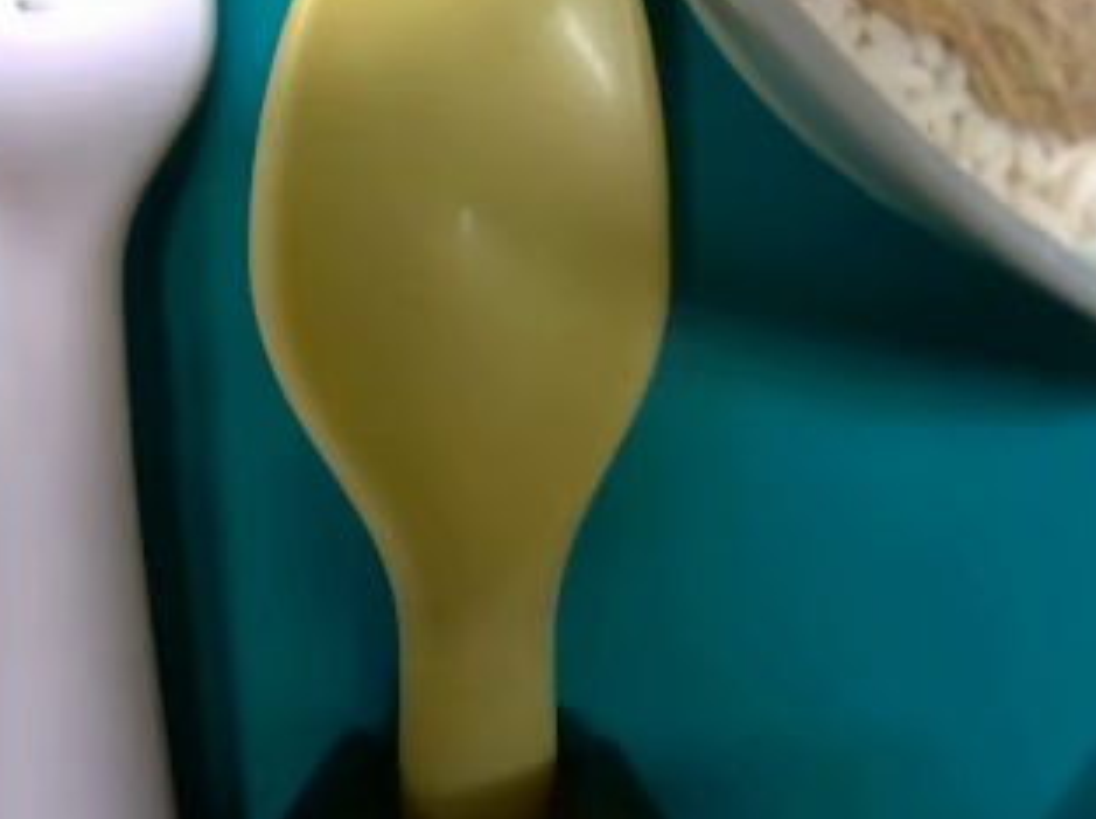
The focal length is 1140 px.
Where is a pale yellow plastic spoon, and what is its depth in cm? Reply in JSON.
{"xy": [460, 169], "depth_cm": 8.9}
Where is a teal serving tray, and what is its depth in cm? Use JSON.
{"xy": [1059, 652], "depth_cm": 10.0}
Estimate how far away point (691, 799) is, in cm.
10.1
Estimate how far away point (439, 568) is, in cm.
9.0
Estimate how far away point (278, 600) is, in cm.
9.9
